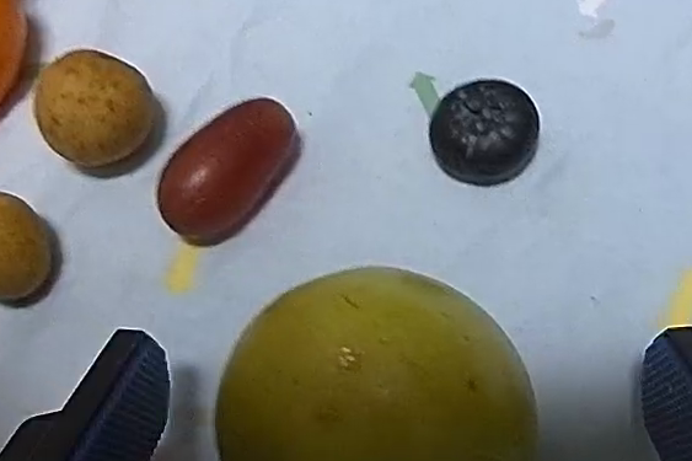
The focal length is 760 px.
Suppose the robot wants the blueberry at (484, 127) dead centre in its view. Should it rotate the camera left or right?
right
If you read the photo like a line of Hebrew text, does the blueberry come before or after the middle?
before
